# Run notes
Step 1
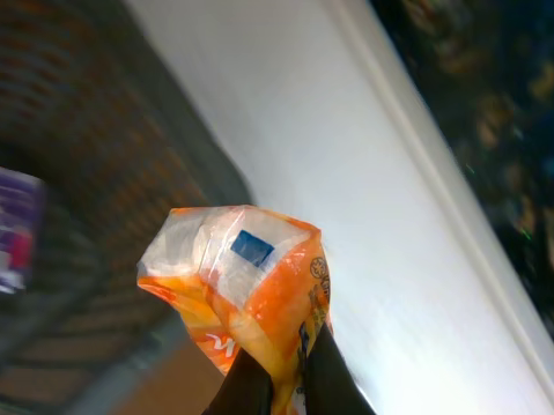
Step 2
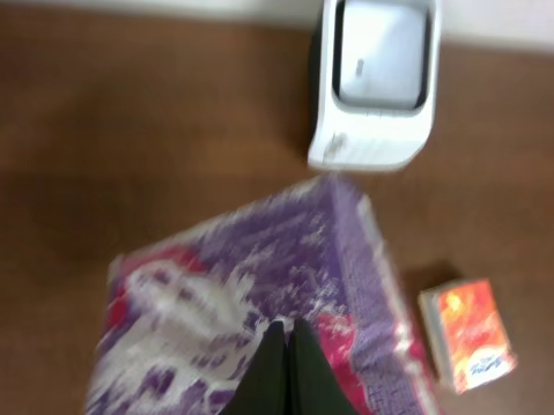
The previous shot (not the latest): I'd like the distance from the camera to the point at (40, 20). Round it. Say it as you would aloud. thirteen inches
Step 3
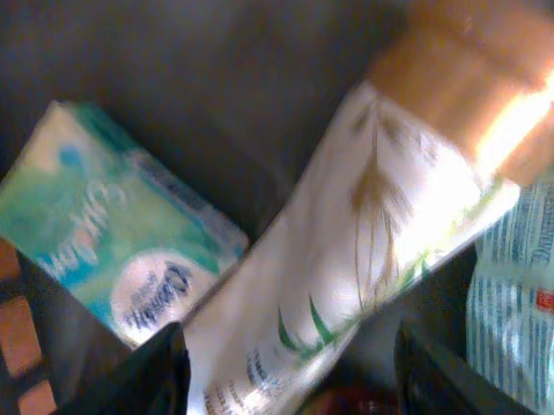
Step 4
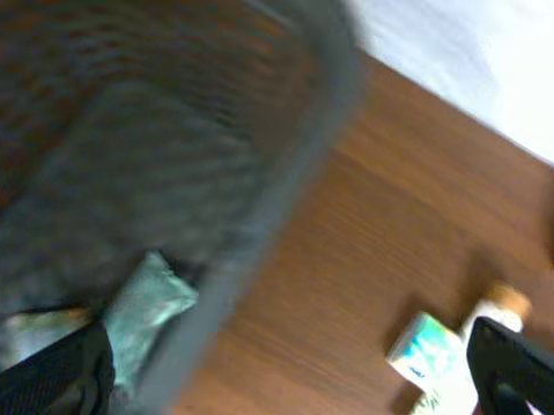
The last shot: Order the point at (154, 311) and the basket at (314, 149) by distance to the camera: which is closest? the basket at (314, 149)
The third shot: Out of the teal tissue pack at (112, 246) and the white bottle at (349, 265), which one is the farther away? the teal tissue pack
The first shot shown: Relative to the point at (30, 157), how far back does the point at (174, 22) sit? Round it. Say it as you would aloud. four inches
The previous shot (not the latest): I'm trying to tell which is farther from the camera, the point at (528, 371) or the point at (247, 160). the point at (247, 160)
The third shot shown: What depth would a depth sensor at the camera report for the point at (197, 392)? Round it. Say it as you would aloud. four inches
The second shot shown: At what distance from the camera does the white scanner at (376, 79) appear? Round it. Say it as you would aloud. eleven inches
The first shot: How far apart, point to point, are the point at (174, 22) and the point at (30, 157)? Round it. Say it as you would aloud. eleven inches
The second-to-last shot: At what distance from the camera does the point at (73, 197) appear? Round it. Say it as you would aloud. five inches
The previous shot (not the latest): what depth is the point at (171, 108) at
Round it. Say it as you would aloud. five inches
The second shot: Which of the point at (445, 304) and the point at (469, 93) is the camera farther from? the point at (469, 93)
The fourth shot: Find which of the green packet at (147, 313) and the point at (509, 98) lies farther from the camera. the point at (509, 98)
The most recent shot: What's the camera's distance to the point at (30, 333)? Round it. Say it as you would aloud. fourteen inches
